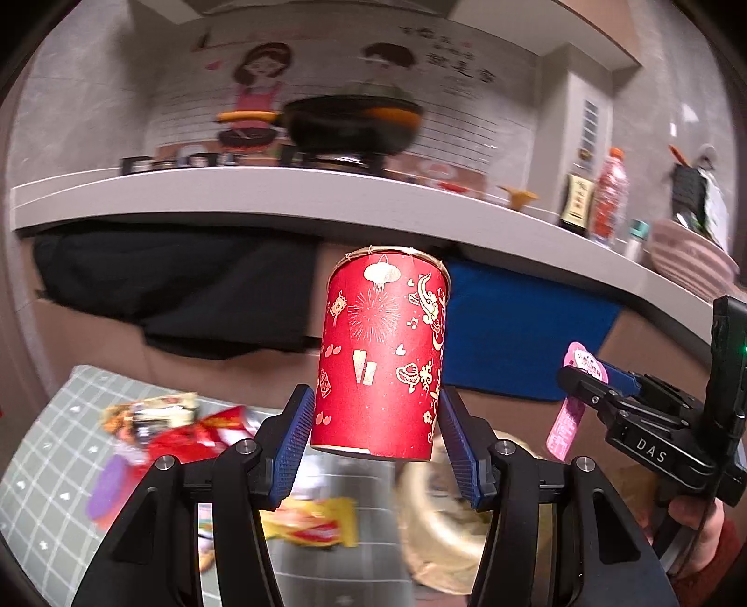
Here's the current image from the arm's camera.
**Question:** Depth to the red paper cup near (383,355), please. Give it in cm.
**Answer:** 10.1cm

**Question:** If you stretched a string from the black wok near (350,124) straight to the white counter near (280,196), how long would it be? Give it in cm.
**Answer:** 27.2cm

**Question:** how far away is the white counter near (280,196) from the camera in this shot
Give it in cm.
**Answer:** 27.6cm

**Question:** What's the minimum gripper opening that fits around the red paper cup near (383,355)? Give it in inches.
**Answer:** 1.9in

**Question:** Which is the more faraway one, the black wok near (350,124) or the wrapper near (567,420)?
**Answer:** the black wok

